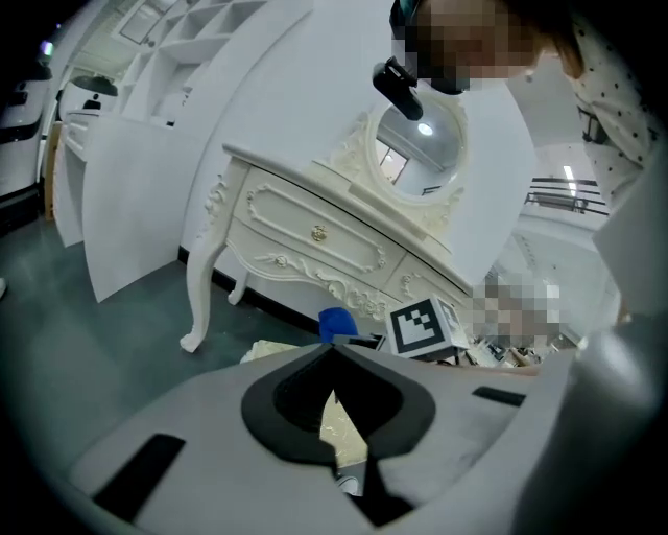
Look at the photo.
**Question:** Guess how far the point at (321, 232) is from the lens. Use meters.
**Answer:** 0.303

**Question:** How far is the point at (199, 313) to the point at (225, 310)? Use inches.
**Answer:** 14.8

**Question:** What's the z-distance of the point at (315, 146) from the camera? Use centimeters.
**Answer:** 59.8

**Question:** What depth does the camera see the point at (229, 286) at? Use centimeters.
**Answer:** 86.4

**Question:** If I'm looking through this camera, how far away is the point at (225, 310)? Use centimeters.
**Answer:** 76.5

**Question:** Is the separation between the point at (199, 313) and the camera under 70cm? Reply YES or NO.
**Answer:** YES

